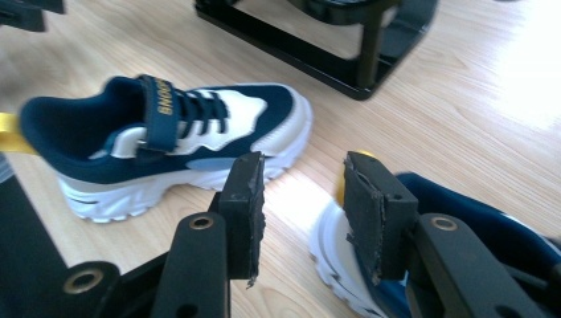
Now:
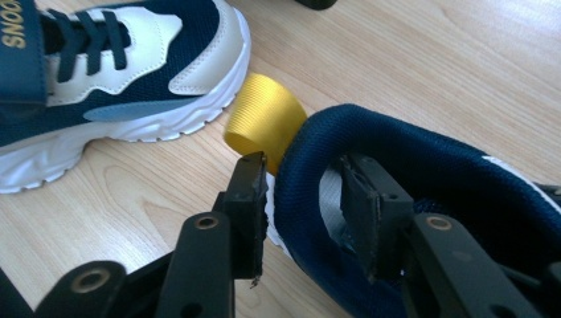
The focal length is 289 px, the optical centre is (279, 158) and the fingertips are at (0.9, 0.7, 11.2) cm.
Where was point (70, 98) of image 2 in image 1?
[182, 150]
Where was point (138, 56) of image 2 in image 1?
[233, 125]
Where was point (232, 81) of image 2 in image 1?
[294, 148]
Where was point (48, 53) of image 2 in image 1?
[180, 119]
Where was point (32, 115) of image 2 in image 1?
[154, 160]
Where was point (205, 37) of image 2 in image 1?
[281, 115]
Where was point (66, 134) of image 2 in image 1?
[162, 178]
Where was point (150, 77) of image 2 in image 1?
[240, 140]
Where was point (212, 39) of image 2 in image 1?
[286, 116]
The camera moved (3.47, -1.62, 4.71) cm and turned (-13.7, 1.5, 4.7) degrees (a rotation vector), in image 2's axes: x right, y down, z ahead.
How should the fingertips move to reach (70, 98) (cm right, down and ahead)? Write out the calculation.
In image 1: (182, 150)
Lens distortion: small
Corrected for the turn = (182, 150) rotated by (13.7, -1.5, -4.7) degrees = (167, 88)
Parallax in x = 167 - 70 = 97 px
Pixels from centre = 167 - 279 = -112 px
Depth = (focal length * move right - pixels from centre * move ahead) / parallax = (289 * 3.47 - (-112) * 4.71) / 97 = (1002.83 - (-527.52)) / 97 = 1530.35 / 97 = 15.8 cm
Right of the camera: about -11.6 cm
Down from the camera: about -3.3 cm
Offset = (right, down, depth) - fingertips = (-11.6, -3.3, 15.8) - (0.9, 0.7, 11.2) = (-12.5, -4.0, 4.6) cm
Between the fingers? no
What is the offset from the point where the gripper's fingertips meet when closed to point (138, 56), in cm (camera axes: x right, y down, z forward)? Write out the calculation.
In image 1: (233, 125)
Lens distortion: small
Corrected for the turn = (233, 125) rotated by (13.7, -1.5, -4.7) degrees = (217, 56)
Parallax in x = 217 - 138 = 79 px
Pixels from centre = 217 - 279 = -62 px
Depth = (focal length * move right - pixels from centre * move ahead) / parallax = (289 * 3.47 - (-62) * 4.71) / 79 = (1002.83 - (-292.02)) / 79 = 1294.85 / 79 = 16.4 cm
Right of the camera: about -8.1 cm
Down from the camera: about -5.8 cm
Offset = (right, down, depth) - fingertips = (-8.1, -5.8, 16.4) - (0.9, 0.7, 11.2) = (-9.0, -6.5, 5.2) cm
Between the fingers? no
